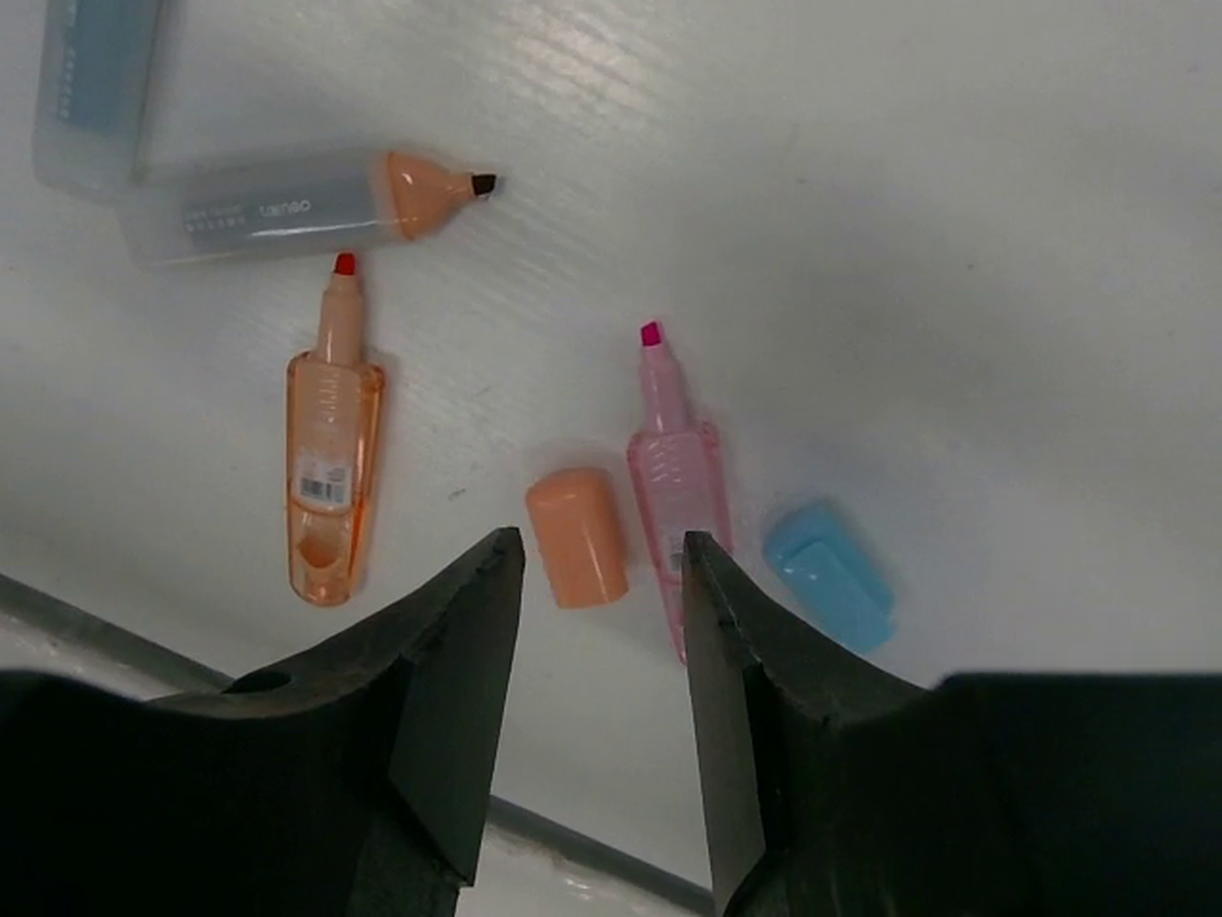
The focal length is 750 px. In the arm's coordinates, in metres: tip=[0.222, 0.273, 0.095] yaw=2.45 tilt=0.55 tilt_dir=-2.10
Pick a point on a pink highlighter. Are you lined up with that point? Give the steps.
Pink highlighter: at (673, 488)
Where the gripper would land: (634, 438)
Error right in the image: about 0.011 m
Error up in the image: about -0.014 m
Image right, in the arm's axes = (cos(yaw), sin(yaw)) = (cos(2.45), sin(2.45)) = (-0.770, 0.638)
Image up, in the arm's axes = (-sin(yaw), cos(yaw)) = (-0.638, -0.770)
Move = error right * image right + error up * image up = 0.011 * (-0.770, 0.638) + (-0.014) * (-0.638, -0.770) = (0.000, 0.018) m
Goal = tip + move = (0.222, 0.273) + (0.000, 0.018) = (0.222, 0.291) m
Length of the move = sqrt(0.000^2 + 0.018^2) = 0.018 m
Lined up (within 0.02 m)? 0.018 < 0.02, so yes
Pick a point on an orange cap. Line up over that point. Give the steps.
Orange cap: at (577, 541)
Where the gripper would land: (634, 438)
Error right in the image: about -0.016 m
Error up in the image: about -0.030 m
Image right, in the arm's axes = (cos(yaw), sin(yaw)) = (cos(2.45), sin(2.45)) = (-0.770, 0.638)
Image up, in the arm's axes = (-sin(yaw), cos(yaw)) = (-0.638, -0.770)
Move = error right * image right + error up * image up = -0.016 * (-0.770, 0.638) + (-0.030) * (-0.638, -0.770) = (0.031, 0.013) m
Goal = tip + move = (0.222, 0.273) + (0.031, 0.013) = (0.253, 0.286) m
Length of the move = sqrt(0.031^2 + 0.013^2) = 0.034 m
Lined up to begin with (within 0.02 m)? 0.034 >= 0.02, so no
